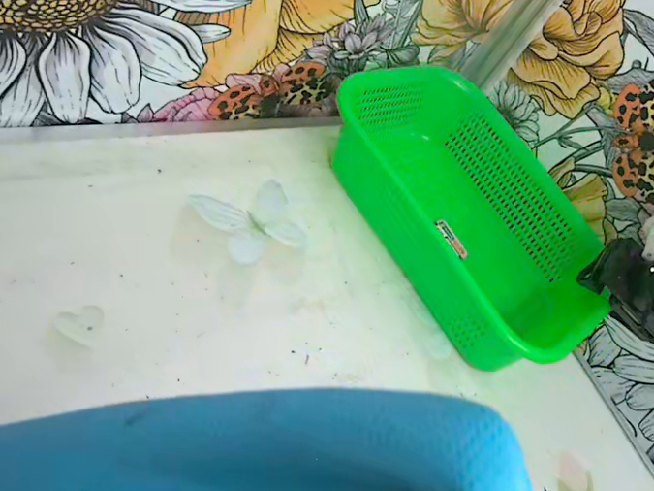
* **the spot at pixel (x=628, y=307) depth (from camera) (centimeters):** 68.9
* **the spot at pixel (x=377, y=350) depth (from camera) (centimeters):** 67.4
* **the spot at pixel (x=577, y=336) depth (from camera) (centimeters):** 67.1
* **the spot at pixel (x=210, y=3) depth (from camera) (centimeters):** 63.8
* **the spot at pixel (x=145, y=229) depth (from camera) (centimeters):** 64.1
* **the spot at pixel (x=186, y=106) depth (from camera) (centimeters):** 74.6
